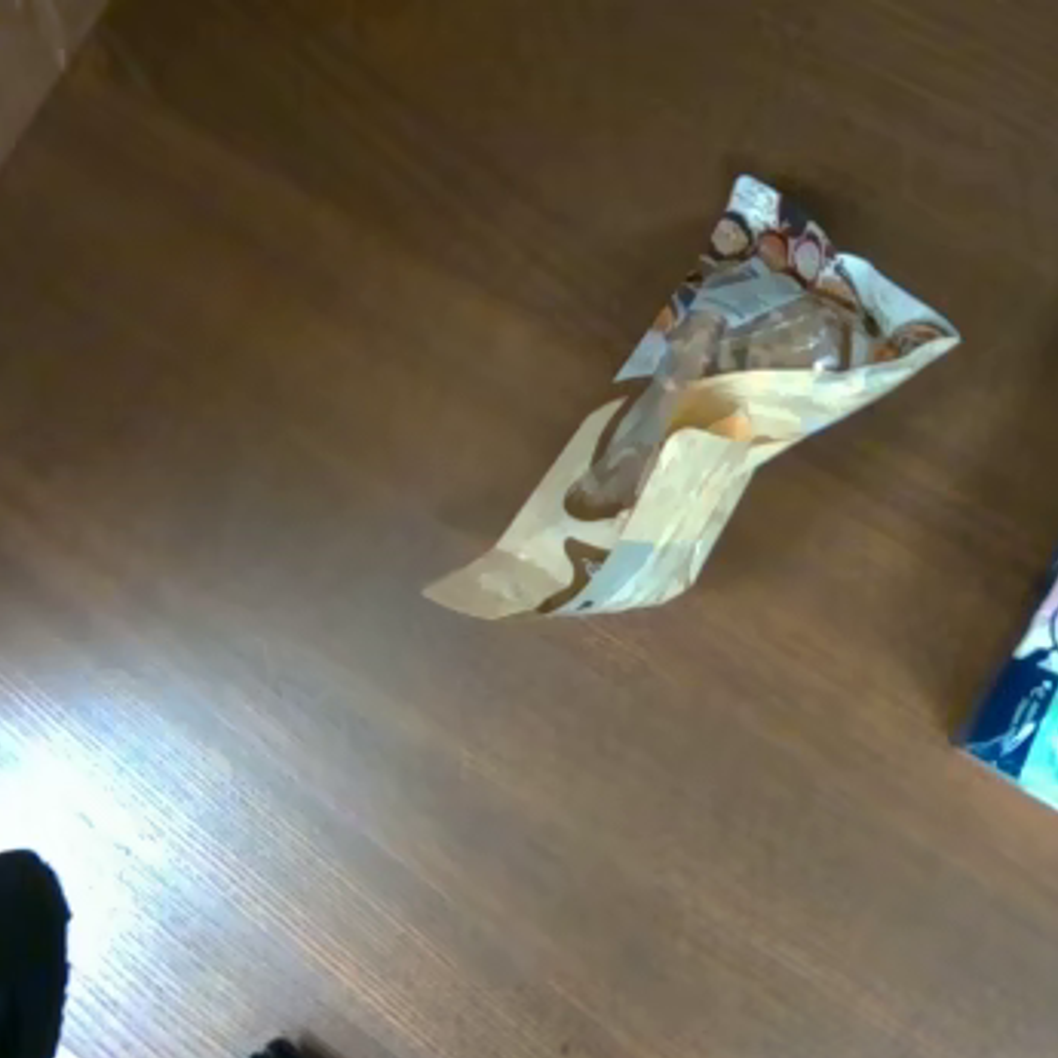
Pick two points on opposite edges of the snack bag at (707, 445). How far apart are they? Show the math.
Real size ≈ 16.6 cm
Edges: (582, 611), (852, 255)
Apparent size = sqrt((852 - 582)^2 + (611 - 255)^2) = 447 px
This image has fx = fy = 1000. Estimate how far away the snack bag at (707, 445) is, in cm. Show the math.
Distance from the camera = focal length * real size / apparent size = 1000 * 16.6 / 447 = 37.1 cm
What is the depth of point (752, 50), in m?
0.443
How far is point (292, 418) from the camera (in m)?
0.455
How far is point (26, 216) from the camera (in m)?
0.488
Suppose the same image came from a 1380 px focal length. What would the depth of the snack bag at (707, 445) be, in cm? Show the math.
Distance from the camera = focal length * real size / apparent size = 1380 * 16.6 / 447 = 51.2 cm
